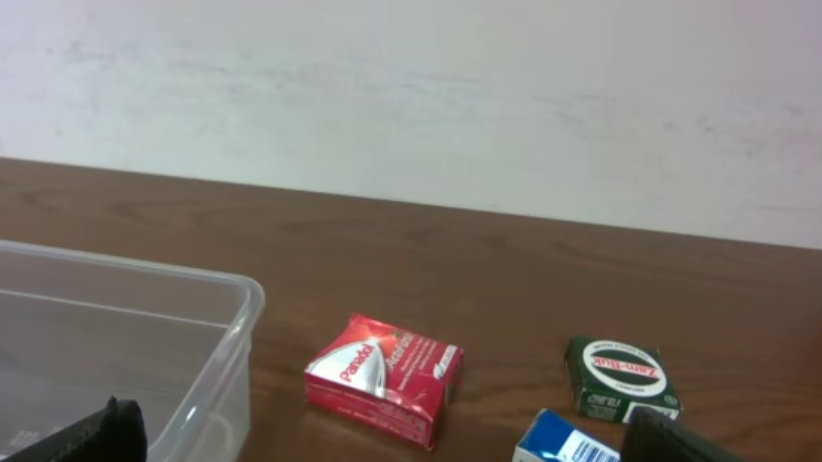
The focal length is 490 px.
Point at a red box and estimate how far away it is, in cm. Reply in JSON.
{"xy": [381, 374], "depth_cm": 30.0}
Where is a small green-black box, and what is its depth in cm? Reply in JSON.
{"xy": [620, 380], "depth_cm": 32.1}
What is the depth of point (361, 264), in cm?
47.3
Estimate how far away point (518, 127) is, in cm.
54.4
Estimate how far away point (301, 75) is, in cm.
53.7
